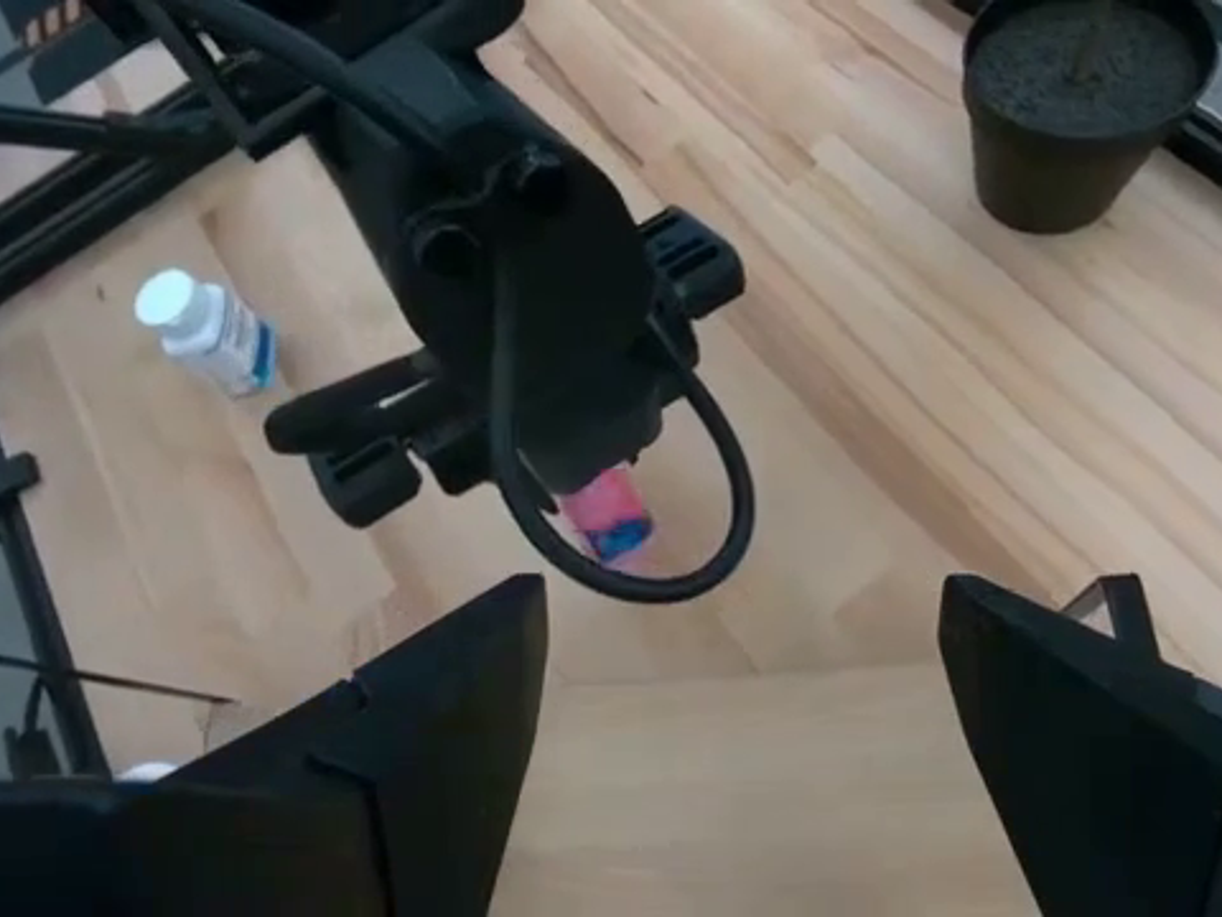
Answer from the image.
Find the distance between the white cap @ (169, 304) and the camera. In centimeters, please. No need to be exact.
49 centimeters
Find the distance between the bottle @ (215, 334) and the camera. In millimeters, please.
507 millimeters
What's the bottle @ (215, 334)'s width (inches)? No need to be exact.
2 inches
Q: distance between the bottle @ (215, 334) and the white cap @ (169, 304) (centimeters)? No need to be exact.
3 centimeters
